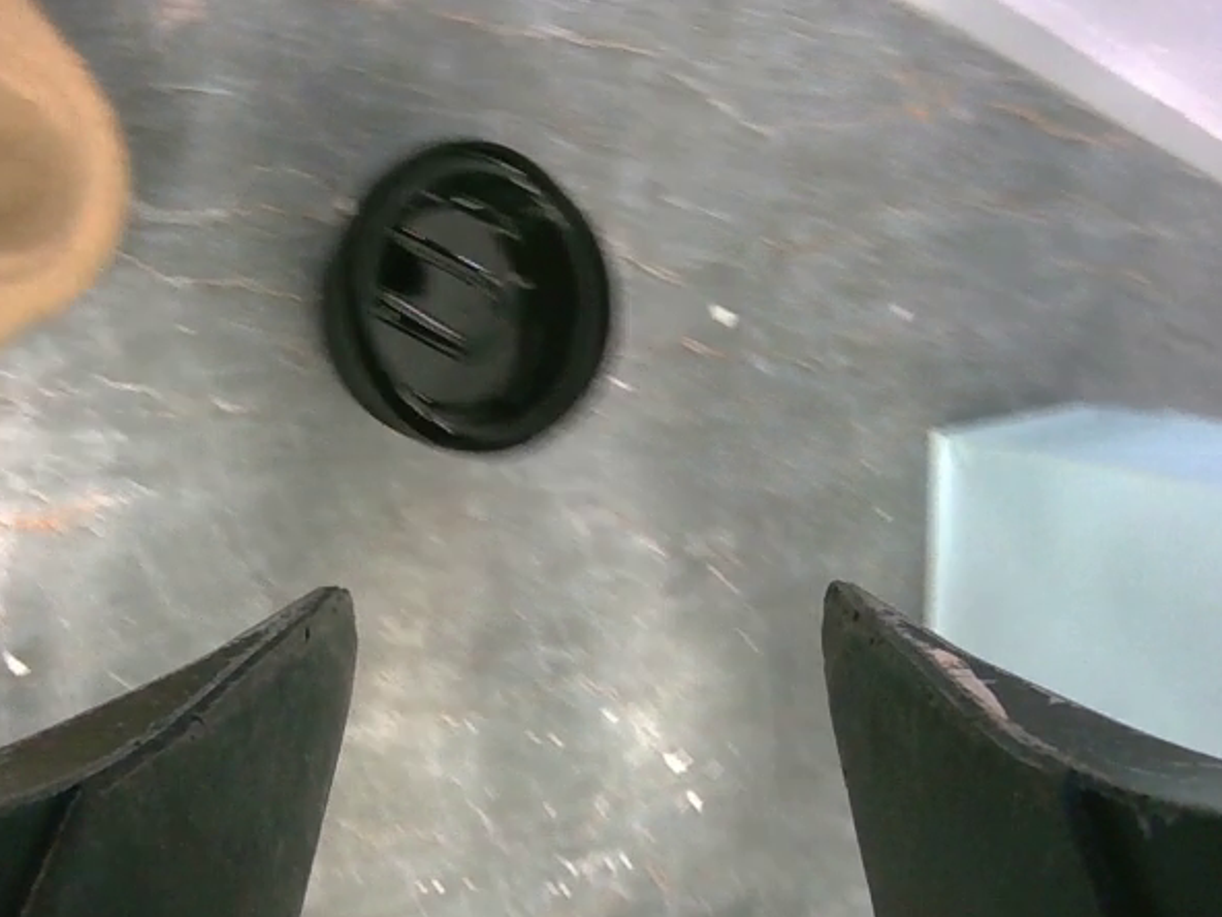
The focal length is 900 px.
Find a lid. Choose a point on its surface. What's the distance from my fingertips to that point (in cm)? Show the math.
Where the fingertips would meet: at (585, 602), depth ≈ 14.9 cm
Lid: at (469, 290), depth ≈ 28.7 cm
Forward = object depth − fingertip depth = 28.7 − 14.9 = 13.8 cm
Right of the fingertips ≈ -3.9 cm
Down from the fingertips ≈ -8.3 cm
Distance = √(forward² + right² + down²) = √(13.8² + (-3.9)² + (-8.3)²) = 16.6 cm
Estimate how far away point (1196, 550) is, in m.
0.333
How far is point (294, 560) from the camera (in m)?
0.321
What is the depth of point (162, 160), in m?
0.278
